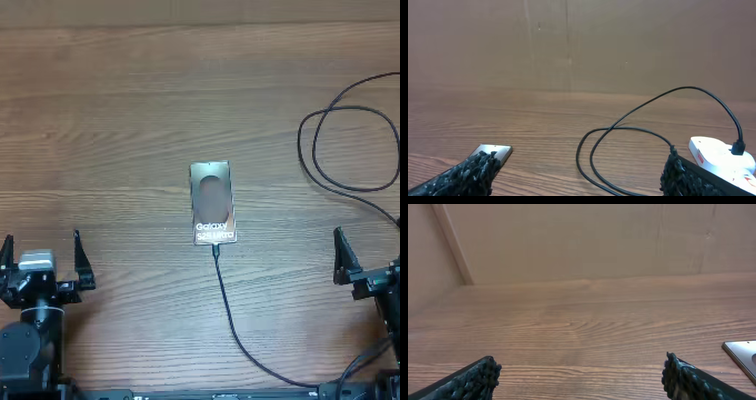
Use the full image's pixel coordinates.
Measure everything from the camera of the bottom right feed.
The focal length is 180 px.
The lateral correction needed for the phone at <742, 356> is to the right.
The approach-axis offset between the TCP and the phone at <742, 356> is 6 in.
